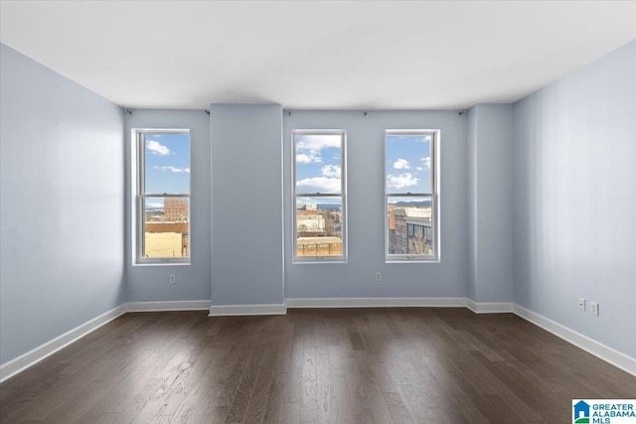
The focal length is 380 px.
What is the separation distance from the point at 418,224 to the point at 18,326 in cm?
467

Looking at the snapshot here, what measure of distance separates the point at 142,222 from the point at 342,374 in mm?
3705

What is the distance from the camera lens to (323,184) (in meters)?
5.46

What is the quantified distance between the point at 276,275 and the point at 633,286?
3.68m

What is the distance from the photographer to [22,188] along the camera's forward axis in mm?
3316

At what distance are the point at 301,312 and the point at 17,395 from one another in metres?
3.02

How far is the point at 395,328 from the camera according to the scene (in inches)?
172

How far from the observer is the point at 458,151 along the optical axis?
17.7 ft

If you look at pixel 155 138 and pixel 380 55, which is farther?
pixel 155 138

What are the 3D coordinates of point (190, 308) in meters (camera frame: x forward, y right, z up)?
(5.27, -1.78, -1.34)

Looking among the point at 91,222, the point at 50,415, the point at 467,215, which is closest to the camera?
the point at 50,415

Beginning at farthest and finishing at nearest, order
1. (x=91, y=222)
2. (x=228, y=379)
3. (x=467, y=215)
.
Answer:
1. (x=467, y=215)
2. (x=91, y=222)
3. (x=228, y=379)

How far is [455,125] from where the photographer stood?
5.40 m

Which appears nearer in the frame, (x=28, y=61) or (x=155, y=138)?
(x=28, y=61)

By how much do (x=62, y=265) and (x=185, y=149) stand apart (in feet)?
7.36

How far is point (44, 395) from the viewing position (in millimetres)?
2801

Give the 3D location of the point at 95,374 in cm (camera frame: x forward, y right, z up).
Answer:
(317, -186, -136)

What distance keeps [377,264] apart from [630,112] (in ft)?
10.6

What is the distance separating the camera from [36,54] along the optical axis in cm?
333

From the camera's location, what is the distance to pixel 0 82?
3090mm

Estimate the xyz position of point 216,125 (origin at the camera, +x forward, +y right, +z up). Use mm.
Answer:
(4984, -1340, 1138)

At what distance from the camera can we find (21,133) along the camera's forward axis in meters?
3.30

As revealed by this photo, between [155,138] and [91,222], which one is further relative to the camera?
[155,138]
